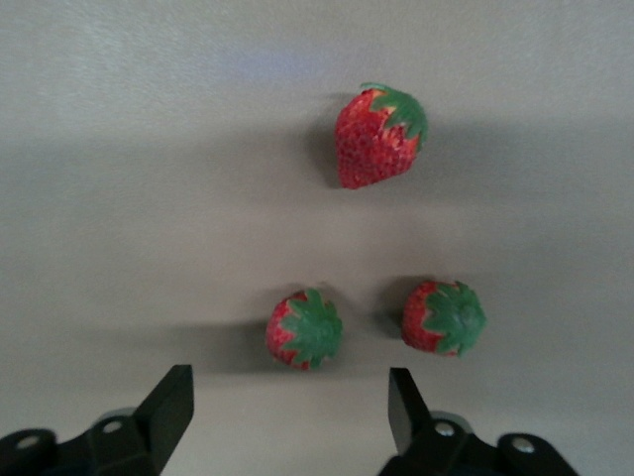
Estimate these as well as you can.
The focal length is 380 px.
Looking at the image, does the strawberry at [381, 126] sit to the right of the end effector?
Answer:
Yes
